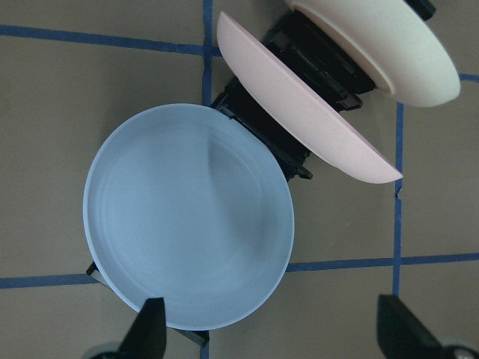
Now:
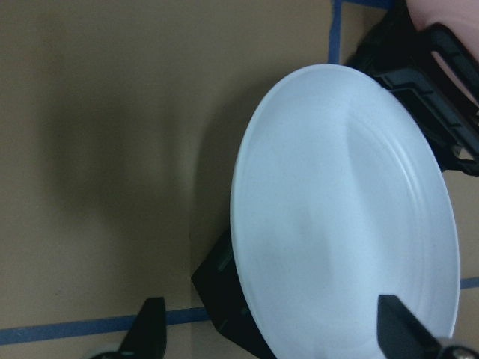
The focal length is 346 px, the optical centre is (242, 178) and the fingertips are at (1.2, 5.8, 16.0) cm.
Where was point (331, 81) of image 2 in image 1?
[185, 114]
